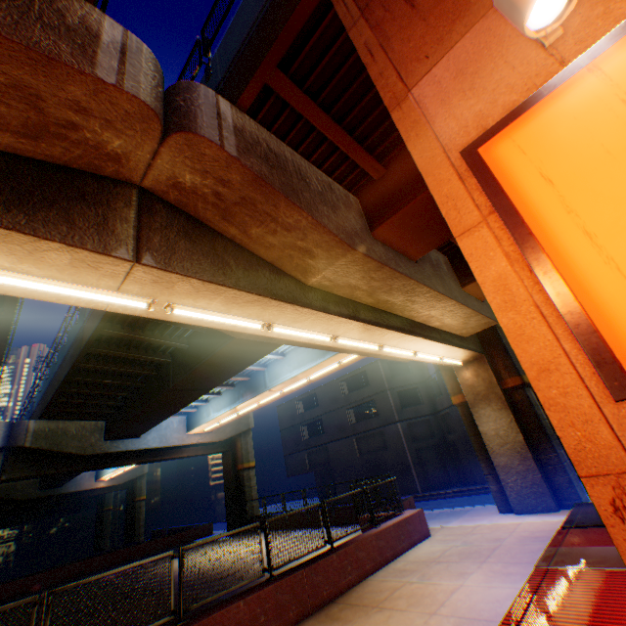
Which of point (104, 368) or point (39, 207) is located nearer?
point (39, 207)

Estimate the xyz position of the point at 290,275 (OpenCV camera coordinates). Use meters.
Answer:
(-0.48, -0.83, 6.86)

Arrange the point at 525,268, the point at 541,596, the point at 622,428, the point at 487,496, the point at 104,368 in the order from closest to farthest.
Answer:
the point at 622,428 < the point at 525,268 < the point at 541,596 < the point at 104,368 < the point at 487,496

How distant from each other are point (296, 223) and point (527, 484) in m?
13.6

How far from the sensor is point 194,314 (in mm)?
5832

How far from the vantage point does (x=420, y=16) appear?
2811 mm

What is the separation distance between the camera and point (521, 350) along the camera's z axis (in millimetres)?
1800

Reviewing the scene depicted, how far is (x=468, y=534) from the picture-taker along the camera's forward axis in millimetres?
11172

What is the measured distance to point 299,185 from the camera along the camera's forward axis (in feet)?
19.5

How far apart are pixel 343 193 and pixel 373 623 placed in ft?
31.0

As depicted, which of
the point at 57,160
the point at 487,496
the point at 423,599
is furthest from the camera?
the point at 487,496

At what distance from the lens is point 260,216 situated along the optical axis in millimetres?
5652

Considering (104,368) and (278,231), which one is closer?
(278,231)

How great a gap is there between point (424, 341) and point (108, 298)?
9.23 meters

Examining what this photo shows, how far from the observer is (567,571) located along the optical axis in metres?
2.35

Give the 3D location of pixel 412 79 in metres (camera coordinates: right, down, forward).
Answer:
(0.87, -2.04, 2.74)

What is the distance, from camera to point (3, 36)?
3.00m

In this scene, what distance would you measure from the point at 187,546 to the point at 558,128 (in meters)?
9.38

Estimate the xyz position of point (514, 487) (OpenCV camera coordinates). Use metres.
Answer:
(8.02, 6.97, 12.49)

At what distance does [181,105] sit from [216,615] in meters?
9.61

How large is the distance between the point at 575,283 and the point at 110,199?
218 inches

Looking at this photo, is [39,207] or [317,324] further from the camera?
[317,324]

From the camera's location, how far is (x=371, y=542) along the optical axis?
1005 centimetres
